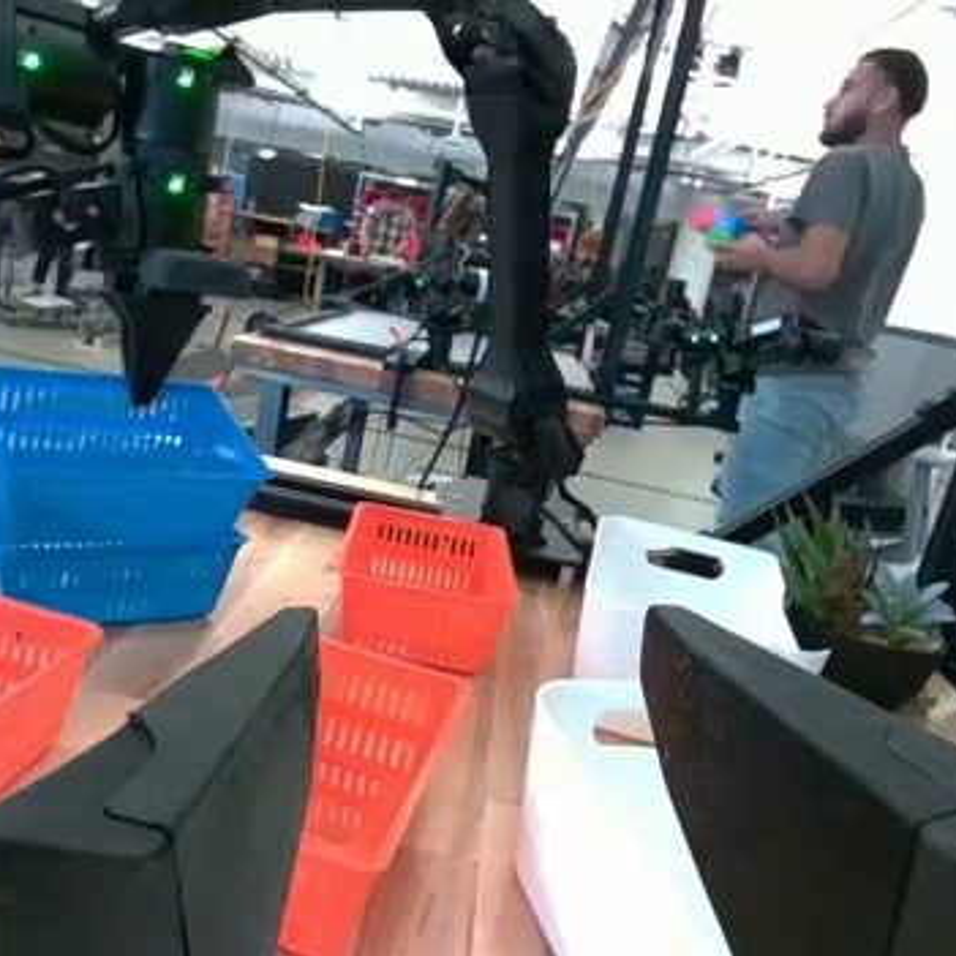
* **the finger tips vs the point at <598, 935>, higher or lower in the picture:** Higher
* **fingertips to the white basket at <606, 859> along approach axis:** 0.143m
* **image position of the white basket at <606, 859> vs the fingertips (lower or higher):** Lower
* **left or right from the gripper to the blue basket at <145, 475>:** Left
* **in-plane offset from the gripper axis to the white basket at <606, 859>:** 0.054m right, then 0.163m down
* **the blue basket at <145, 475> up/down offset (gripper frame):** 0.103m down
